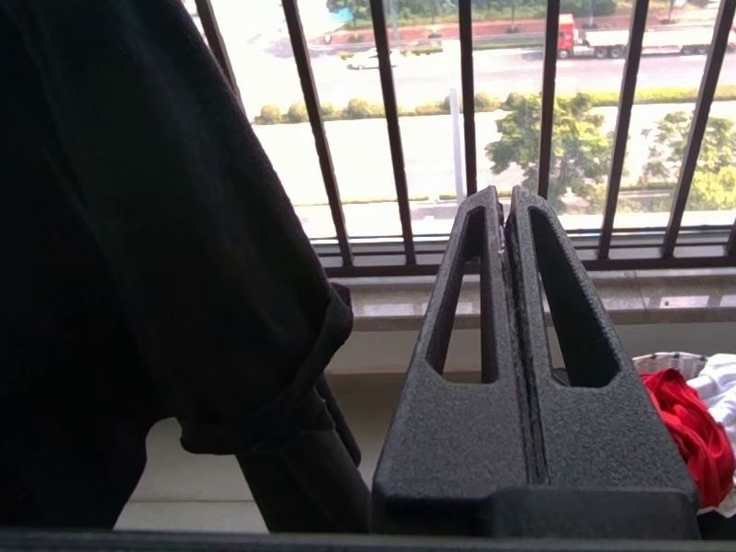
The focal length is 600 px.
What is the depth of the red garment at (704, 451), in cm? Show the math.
True size ≈ 19.4 cm
Edges: (666, 369), (725, 496)
Size in the image = √((725 − 666)² + (496 − 369)²) = 140 px
Depth = focal length × true size / size in the image = 600 × 19.4 / 140 = 83.1 cm
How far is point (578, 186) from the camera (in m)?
1.095
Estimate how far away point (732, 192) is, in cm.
111.1
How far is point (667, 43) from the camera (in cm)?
89.4
